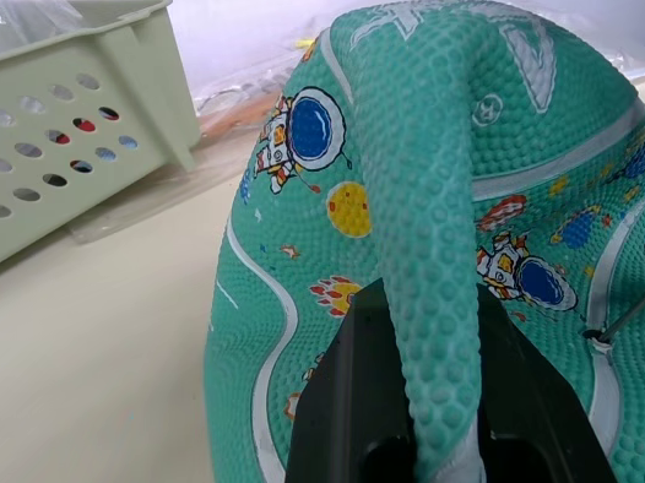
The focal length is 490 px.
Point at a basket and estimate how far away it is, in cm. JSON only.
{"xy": [83, 110], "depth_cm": 30.4}
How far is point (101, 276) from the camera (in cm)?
29.3
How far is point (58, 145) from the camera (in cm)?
29.6
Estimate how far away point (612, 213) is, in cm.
12.7
